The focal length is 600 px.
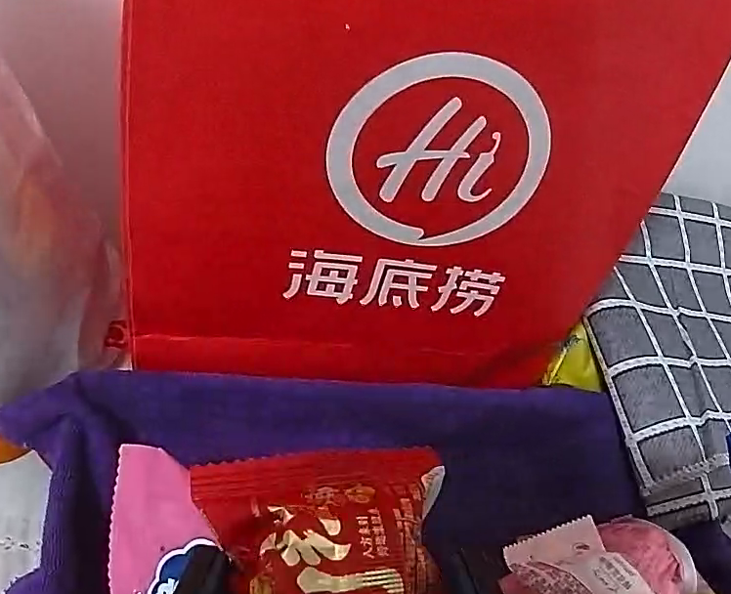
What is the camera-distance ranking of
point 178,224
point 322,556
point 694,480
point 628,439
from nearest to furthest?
point 322,556
point 178,224
point 694,480
point 628,439

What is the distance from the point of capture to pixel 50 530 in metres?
0.190

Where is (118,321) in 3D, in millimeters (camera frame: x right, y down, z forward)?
(-130, 10, 300)

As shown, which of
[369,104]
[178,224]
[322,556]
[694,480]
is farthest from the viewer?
[694,480]

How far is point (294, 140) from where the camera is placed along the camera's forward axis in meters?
0.202

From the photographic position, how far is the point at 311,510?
11.1 centimetres

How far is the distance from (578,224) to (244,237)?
0.141 meters

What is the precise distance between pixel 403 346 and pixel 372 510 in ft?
0.575

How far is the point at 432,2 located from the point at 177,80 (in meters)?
0.083

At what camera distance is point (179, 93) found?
18.0 centimetres

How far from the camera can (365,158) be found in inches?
8.36

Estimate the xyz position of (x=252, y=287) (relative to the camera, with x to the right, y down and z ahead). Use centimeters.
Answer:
(-4.7, -0.4, 24.8)

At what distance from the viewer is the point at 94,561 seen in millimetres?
193

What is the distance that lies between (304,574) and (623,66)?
20.3 centimetres

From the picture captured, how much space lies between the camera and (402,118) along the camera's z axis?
20.3 centimetres

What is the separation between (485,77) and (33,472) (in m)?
0.250

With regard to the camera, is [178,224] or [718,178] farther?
[718,178]

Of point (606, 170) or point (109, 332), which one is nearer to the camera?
point (606, 170)

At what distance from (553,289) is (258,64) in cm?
17.3

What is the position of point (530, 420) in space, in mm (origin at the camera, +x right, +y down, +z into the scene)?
(88, 64, 307)

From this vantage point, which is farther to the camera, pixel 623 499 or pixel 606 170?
pixel 623 499

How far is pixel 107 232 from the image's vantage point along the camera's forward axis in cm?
31.4

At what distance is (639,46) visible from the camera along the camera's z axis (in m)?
0.195
